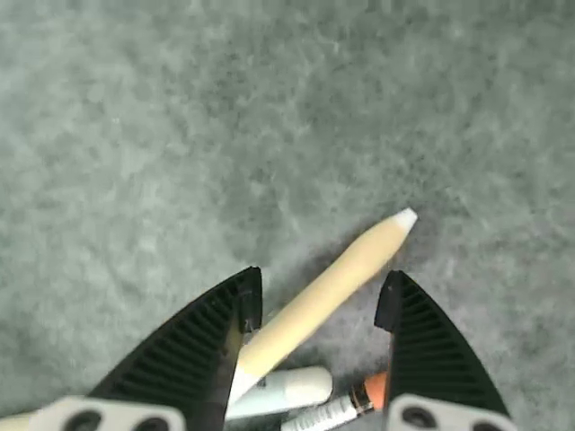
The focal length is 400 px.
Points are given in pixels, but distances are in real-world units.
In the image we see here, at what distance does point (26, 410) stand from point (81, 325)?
0.05 meters

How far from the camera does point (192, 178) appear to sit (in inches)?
4.97

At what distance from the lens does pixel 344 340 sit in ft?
0.46

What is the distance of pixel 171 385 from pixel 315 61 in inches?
3.49

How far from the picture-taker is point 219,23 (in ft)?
0.37

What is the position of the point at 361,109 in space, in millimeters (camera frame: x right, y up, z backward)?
(19, 30, -116)

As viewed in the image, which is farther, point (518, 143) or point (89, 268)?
point (89, 268)

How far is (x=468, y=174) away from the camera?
4.69 inches

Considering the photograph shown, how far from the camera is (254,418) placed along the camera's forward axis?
0.509ft

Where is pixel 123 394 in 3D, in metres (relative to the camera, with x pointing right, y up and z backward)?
(-0.034, -0.035, -0.080)

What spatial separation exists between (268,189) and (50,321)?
0.315 ft

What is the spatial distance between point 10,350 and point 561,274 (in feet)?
0.64

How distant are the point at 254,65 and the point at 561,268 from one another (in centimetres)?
11.1

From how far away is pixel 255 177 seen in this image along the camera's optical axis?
0.408ft

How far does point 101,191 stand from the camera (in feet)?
0.43

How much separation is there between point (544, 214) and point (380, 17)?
2.93 inches

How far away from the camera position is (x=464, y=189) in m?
0.12

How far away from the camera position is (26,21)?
0.12 m

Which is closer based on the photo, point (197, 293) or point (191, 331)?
point (191, 331)

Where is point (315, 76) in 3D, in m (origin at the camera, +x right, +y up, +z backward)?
(0.006, 0.039, -0.114)
